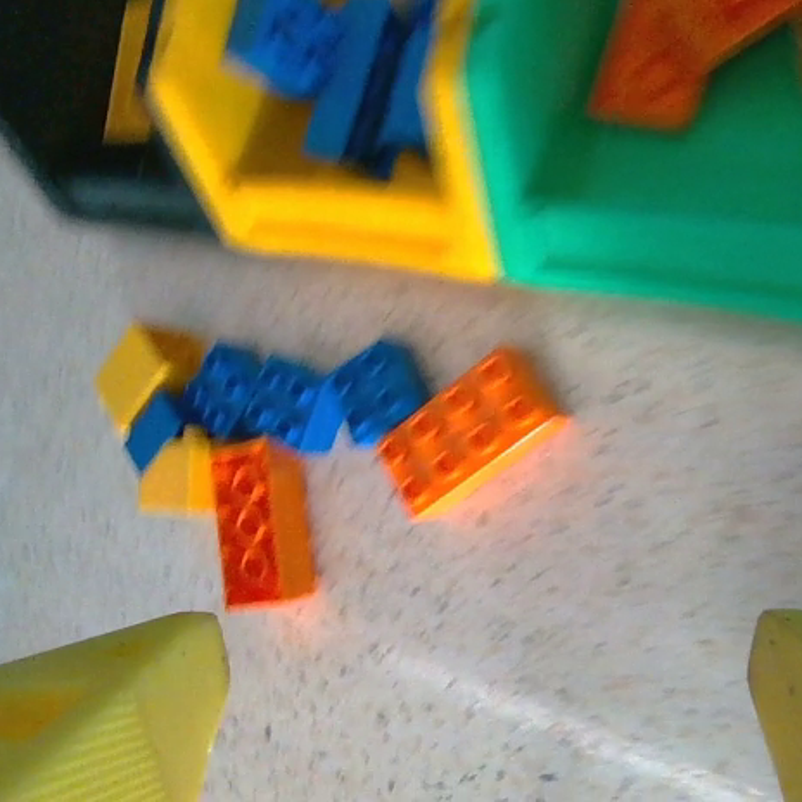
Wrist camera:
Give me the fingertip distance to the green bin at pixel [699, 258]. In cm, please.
12.8 centimeters

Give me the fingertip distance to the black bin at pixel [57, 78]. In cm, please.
33.5 centimeters

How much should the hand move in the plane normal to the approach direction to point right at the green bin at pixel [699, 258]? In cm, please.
right by 5.8 centimeters; up by 2.5 centimeters

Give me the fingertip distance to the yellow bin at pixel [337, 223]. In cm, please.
17.9 centimeters

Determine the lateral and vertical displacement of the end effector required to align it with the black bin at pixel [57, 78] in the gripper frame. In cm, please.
left by 19.2 centimeters; up by 6.6 centimeters

